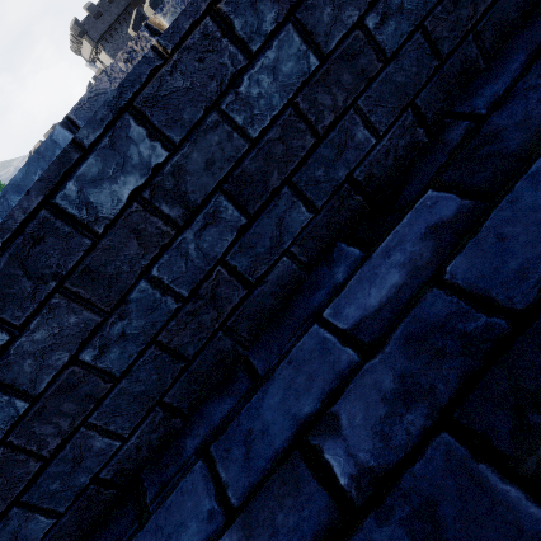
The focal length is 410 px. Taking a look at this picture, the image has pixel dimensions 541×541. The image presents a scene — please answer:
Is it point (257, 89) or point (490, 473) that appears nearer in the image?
point (490, 473)

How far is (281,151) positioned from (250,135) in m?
0.13

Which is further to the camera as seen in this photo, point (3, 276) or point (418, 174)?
point (418, 174)

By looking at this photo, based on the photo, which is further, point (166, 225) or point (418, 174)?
point (418, 174)

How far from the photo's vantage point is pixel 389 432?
110cm

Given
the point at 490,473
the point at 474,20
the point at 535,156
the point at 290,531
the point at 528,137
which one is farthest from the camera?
the point at 474,20

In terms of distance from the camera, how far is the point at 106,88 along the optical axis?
112cm

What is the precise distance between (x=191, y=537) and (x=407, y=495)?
724 mm

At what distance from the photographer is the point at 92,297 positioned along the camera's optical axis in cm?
130

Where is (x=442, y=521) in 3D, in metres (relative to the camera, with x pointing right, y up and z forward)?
(0.36, -0.53, 0.91)

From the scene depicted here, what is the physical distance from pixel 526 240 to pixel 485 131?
22.3 inches

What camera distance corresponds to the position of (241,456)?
135 cm

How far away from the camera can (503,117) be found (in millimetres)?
1473

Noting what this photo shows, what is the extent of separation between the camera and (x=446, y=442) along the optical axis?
3.26 ft

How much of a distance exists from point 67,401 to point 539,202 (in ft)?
5.24

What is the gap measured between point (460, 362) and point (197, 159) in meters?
0.95

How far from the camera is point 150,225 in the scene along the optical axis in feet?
4.26

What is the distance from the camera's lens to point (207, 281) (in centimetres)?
146

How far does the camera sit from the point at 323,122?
56.7 inches

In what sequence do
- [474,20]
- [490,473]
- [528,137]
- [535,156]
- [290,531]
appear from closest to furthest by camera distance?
[490,473], [290,531], [535,156], [528,137], [474,20]

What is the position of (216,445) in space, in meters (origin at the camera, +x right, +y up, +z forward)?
(-0.20, -0.62, 1.46)

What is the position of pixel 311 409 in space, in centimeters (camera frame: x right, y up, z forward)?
(12, -43, 129)

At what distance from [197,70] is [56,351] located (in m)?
1.00
